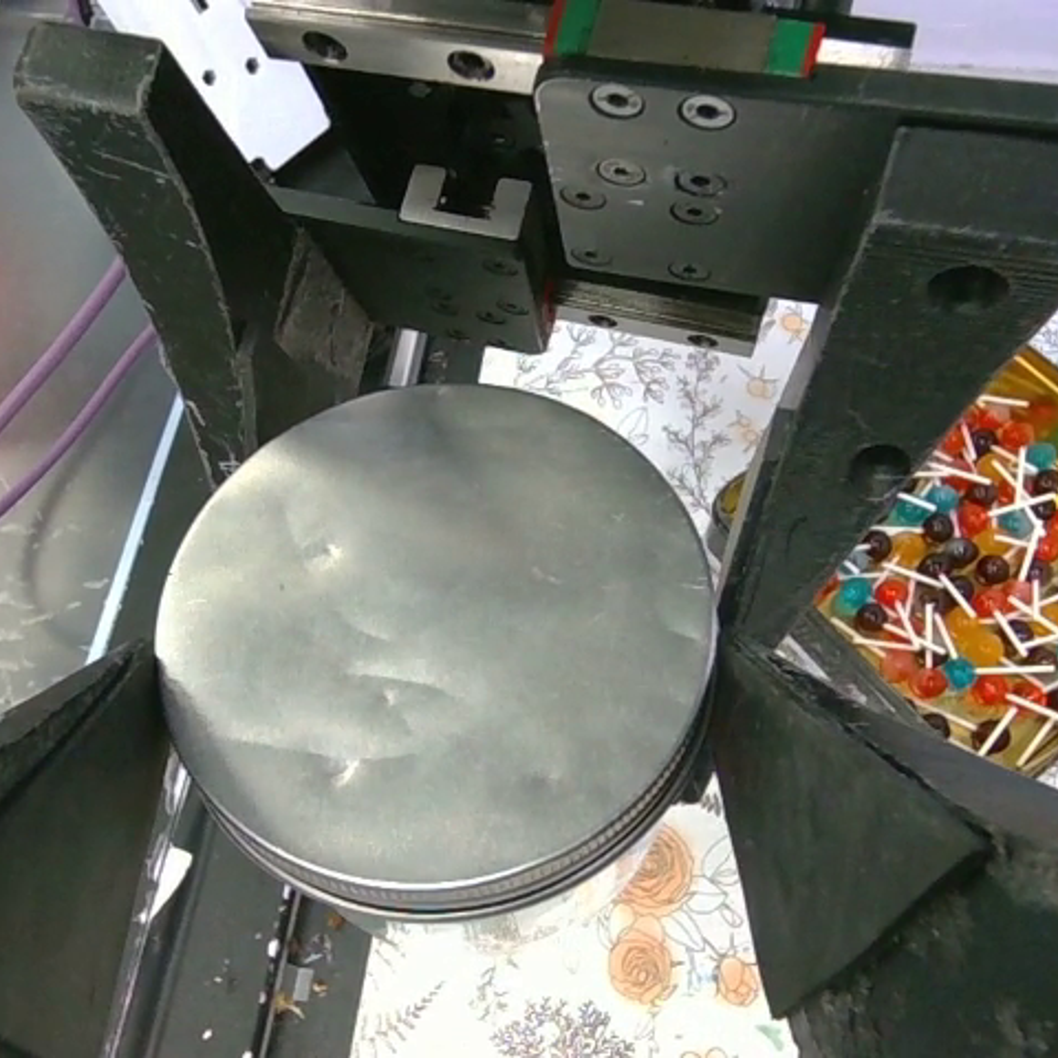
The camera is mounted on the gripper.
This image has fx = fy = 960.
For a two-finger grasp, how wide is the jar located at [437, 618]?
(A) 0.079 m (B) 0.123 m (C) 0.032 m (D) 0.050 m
(A)
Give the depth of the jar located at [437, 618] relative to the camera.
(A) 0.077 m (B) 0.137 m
(B)
